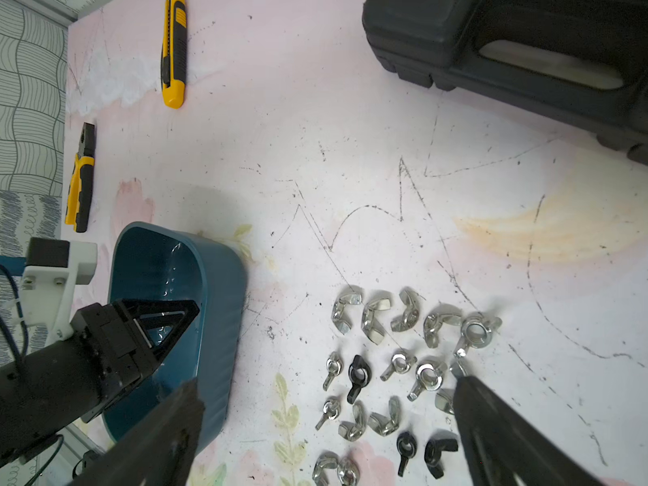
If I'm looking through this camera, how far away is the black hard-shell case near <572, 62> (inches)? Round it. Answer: 7 in
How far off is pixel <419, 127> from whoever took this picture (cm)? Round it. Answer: 22 cm
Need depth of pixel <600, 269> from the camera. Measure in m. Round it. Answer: 0.17 m
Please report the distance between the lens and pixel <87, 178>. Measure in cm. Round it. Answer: 47 cm
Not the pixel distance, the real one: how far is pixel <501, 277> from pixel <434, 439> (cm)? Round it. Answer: 13 cm
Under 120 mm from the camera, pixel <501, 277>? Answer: no
